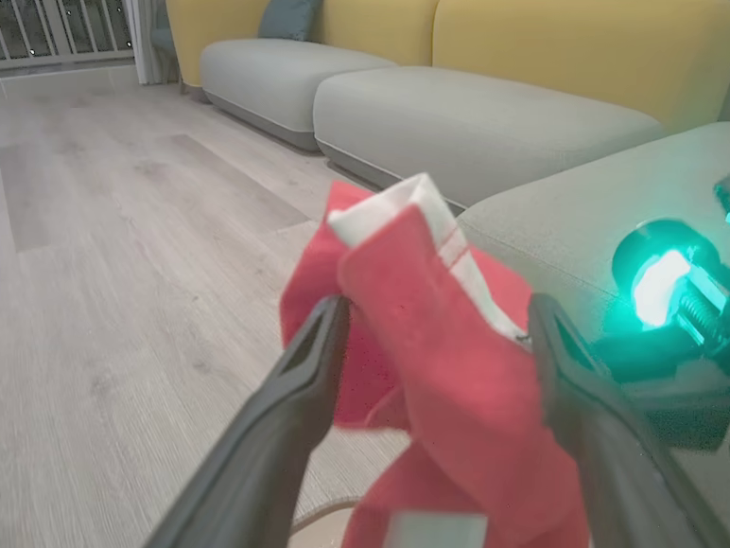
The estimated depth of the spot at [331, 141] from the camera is 1841 millimetres.
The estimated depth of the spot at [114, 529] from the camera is 713 millimetres.
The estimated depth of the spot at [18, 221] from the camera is 1634 millimetres.
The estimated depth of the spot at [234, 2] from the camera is 2835 millimetres.
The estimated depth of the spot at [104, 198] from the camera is 1778 millimetres.
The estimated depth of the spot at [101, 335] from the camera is 1093 millimetres.
